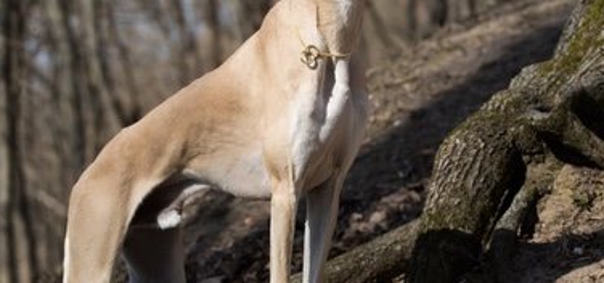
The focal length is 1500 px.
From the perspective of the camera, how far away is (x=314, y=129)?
612cm

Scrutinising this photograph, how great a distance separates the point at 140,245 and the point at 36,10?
2736 centimetres

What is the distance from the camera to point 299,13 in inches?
249

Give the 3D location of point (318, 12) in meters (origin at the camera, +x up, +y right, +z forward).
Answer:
(0.54, 0.07, 6.26)

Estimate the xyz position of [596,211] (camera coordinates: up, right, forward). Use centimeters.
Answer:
(-33, 141, 718)

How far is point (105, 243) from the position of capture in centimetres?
651

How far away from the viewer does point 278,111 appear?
6.23 m

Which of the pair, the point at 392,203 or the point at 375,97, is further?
the point at 375,97

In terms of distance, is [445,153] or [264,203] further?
[264,203]

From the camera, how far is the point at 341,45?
6193mm

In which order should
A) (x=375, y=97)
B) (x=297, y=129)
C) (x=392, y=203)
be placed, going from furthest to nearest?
1. (x=375, y=97)
2. (x=392, y=203)
3. (x=297, y=129)

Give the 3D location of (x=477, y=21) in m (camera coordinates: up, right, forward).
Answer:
(1.17, 1.72, 14.69)

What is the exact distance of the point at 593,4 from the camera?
24.8ft

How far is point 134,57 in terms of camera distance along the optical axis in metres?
37.6

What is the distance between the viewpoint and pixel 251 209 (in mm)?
10485

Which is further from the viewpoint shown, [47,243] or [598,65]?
[47,243]

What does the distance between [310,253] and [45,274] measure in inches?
298

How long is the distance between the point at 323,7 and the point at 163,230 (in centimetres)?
142

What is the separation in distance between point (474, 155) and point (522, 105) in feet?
1.39

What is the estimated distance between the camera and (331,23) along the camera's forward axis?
6.23m

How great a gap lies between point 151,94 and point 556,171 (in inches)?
1199

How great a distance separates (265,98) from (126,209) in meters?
0.80

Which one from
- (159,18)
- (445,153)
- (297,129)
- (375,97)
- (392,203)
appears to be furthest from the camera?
(159,18)
